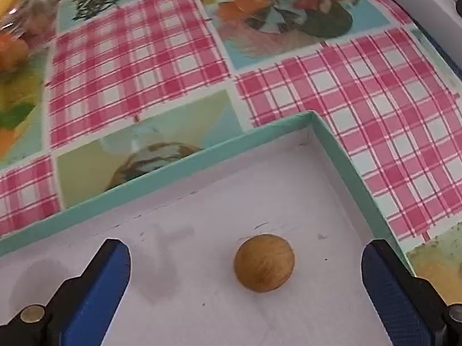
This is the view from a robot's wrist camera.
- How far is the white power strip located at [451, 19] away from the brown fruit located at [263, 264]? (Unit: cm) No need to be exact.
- 19 cm
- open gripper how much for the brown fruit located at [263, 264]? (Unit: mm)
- 27 mm
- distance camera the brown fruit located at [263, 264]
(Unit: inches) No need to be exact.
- 5 in
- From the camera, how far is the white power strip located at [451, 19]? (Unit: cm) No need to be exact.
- 18 cm
